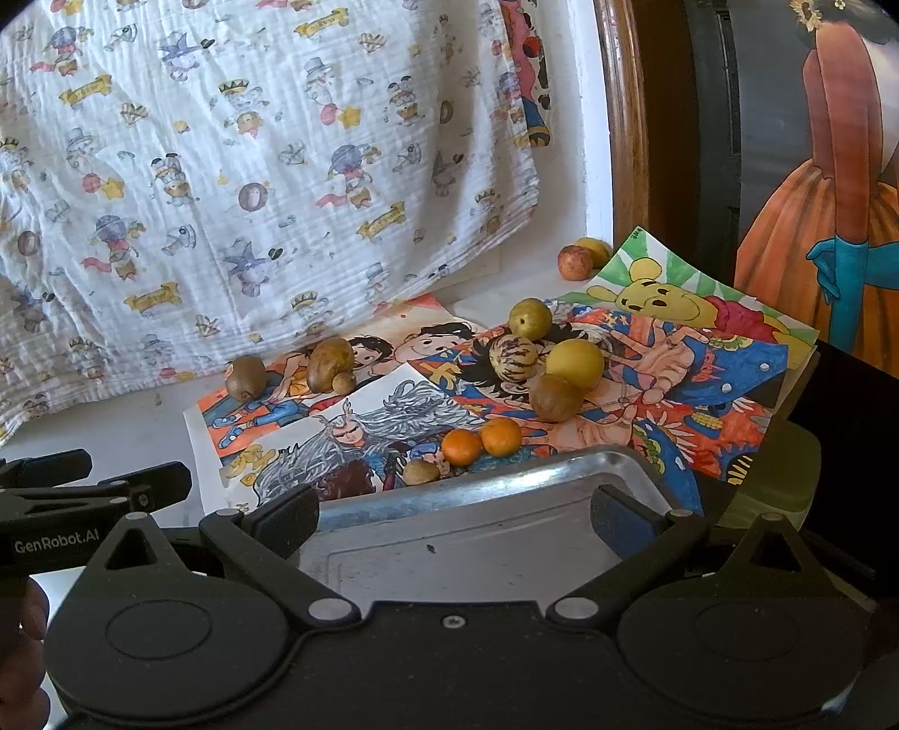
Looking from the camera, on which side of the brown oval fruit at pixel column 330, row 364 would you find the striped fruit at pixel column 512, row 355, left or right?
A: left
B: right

B

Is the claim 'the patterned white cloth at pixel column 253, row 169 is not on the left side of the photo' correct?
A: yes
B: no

B

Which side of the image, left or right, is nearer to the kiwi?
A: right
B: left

B

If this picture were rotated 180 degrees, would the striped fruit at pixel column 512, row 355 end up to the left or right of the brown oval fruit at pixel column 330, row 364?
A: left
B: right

A

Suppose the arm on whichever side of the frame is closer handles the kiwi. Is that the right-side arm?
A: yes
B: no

B

